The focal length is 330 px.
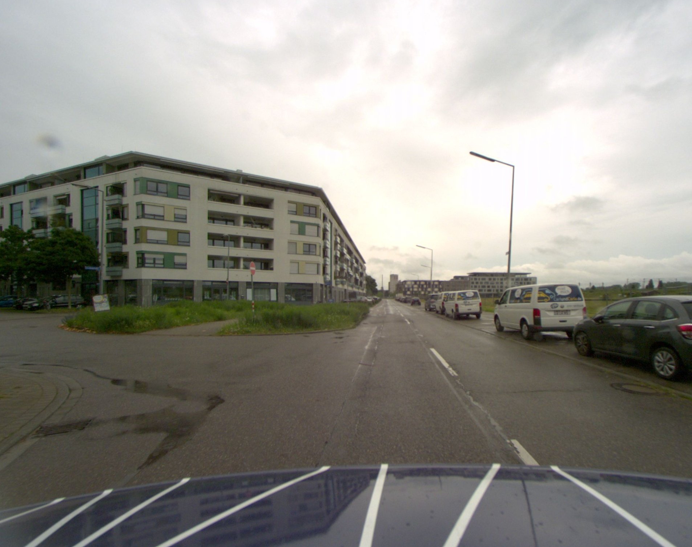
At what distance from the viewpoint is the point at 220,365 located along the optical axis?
8.47 meters

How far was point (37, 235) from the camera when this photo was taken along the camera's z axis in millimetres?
43344

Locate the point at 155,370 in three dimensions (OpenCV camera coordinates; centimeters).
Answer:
(-435, 228, 812)

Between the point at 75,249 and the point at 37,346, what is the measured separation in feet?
95.0

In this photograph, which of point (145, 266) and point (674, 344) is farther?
point (145, 266)

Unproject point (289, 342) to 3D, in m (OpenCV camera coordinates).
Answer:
(-2.00, 2.53, 12.31)

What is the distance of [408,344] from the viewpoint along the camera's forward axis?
1108 cm

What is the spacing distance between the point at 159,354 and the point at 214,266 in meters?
38.5

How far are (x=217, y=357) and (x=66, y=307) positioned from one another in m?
37.2

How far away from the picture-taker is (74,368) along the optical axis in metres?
8.56

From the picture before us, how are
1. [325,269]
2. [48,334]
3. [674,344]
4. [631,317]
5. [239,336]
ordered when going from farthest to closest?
[325,269] → [48,334] → [239,336] → [631,317] → [674,344]

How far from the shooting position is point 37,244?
43.1m

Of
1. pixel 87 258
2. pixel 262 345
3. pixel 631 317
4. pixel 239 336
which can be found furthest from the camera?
pixel 87 258

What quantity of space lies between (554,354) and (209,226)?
42.8 meters

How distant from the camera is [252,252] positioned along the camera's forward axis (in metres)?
46.2

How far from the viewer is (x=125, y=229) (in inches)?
1677

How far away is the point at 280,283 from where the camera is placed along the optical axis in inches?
1875

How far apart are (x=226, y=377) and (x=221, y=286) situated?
3932cm

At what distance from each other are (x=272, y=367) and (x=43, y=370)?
511 cm

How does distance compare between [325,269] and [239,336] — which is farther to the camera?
[325,269]

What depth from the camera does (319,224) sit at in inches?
1997

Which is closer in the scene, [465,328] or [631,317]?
[631,317]

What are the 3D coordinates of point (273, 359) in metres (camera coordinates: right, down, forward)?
(-1.91, 2.35, 9.15)
